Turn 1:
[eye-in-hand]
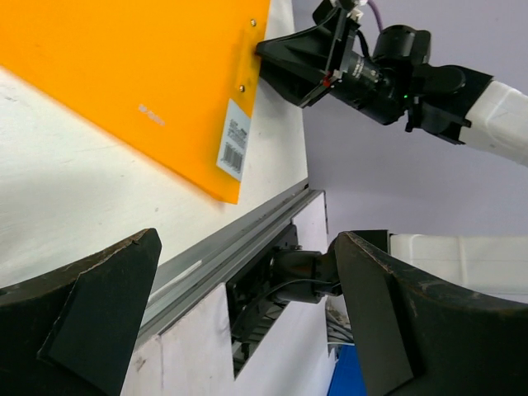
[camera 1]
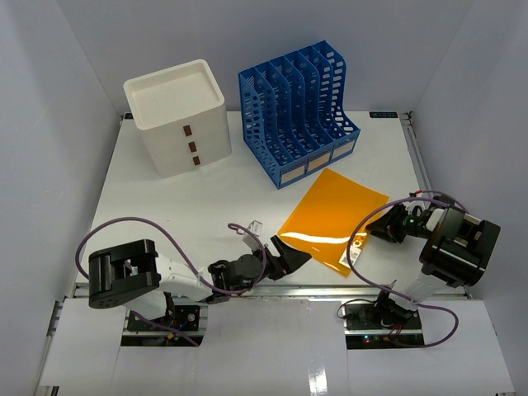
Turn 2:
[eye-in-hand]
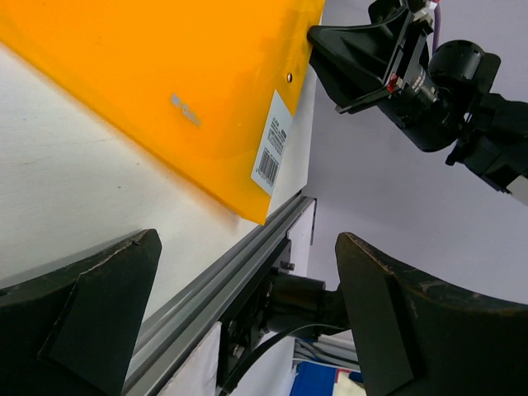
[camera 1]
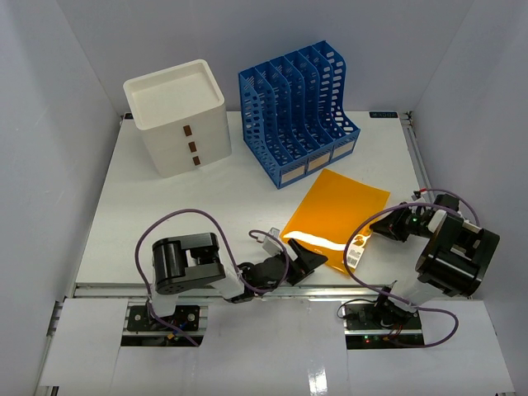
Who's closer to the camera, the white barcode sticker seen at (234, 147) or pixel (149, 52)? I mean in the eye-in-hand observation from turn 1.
Between the white barcode sticker seen at (234, 147) and pixel (149, 52), the one that comes first in depth is pixel (149, 52).
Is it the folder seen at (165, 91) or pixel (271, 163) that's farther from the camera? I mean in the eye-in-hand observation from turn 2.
Depth comparison of the folder seen at (165, 91) and pixel (271, 163): the farther is pixel (271, 163).
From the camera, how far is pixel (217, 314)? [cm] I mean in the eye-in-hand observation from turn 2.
Looking through the camera, pixel (217, 314) is about 24.5 centimeters away.
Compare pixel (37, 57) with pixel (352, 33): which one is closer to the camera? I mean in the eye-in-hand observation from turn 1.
For pixel (37, 57) versus pixel (352, 33), closer to the camera is pixel (37, 57).
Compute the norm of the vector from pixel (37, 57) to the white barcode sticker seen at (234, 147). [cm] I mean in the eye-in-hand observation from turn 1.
The estimated distance from the white barcode sticker seen at (234, 147) to pixel (37, 57) is 18.7 centimeters.
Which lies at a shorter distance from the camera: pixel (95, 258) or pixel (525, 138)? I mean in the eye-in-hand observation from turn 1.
Comparing pixel (95, 258) with pixel (525, 138), the nearer to the camera is pixel (95, 258).
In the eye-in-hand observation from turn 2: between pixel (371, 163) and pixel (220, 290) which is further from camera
Of pixel (371, 163) and pixel (220, 290), the one farther from the camera is pixel (371, 163).
